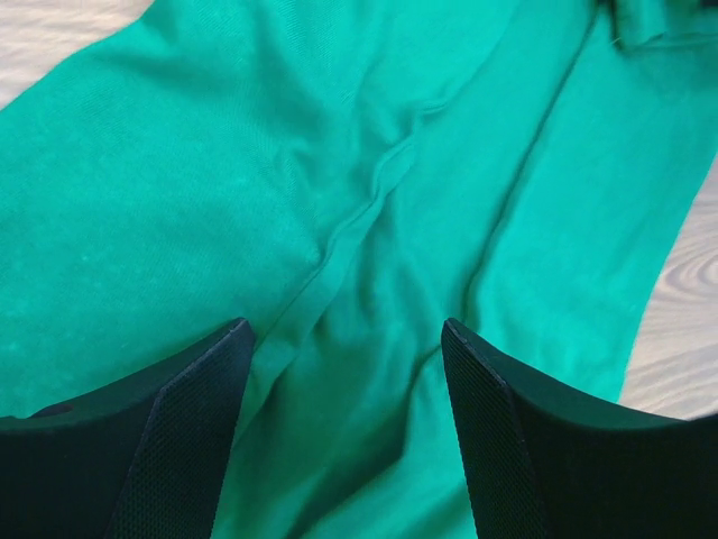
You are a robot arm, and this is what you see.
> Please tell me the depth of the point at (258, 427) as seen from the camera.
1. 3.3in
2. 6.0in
2. 6.0in
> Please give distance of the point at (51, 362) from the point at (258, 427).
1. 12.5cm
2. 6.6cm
2. 6.6cm
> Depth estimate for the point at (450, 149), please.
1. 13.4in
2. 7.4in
2. 7.4in
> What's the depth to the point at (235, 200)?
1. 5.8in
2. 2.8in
1. 5.8in
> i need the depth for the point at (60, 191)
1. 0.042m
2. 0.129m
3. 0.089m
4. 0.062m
2. 0.129m
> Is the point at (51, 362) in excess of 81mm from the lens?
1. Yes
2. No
1. Yes
